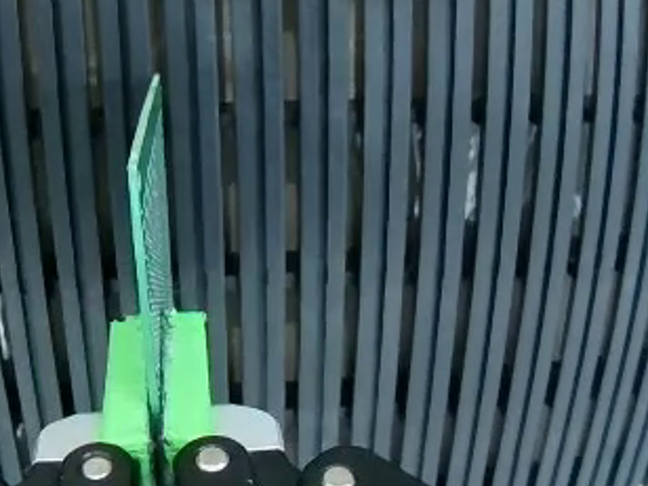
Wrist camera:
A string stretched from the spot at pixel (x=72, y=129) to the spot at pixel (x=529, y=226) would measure 12.2 cm.
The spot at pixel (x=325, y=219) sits 19.3 cm from the camera.
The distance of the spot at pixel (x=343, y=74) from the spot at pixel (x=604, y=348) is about 11.8 cm.
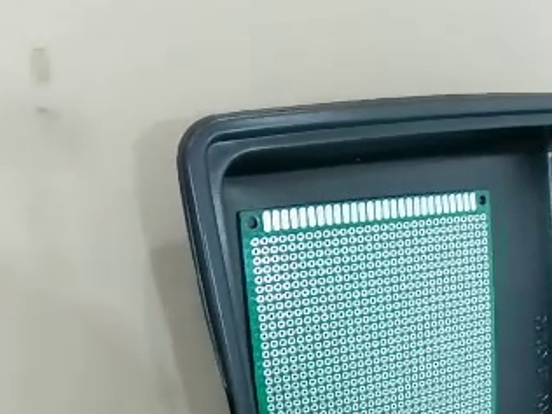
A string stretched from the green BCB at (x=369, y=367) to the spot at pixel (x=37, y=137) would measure 10.1 cm.
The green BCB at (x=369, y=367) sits 15.4 cm from the camera.
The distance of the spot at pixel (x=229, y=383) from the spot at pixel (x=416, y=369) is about 5.6 cm.
